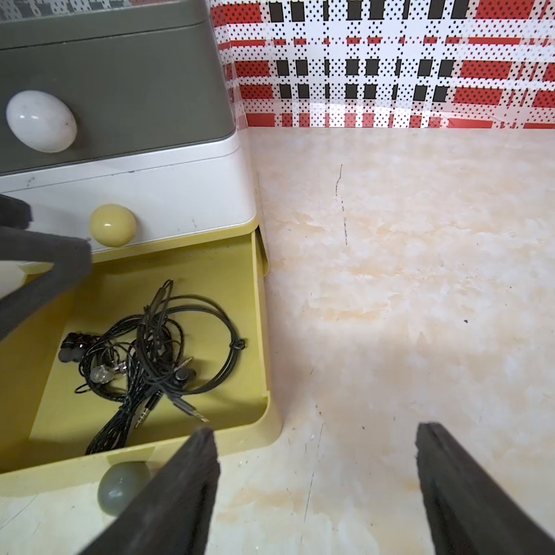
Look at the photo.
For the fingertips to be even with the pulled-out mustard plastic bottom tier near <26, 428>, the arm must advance 100 millimeters.
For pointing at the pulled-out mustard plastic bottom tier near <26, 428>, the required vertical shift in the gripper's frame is down.
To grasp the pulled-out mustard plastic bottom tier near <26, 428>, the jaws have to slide left.
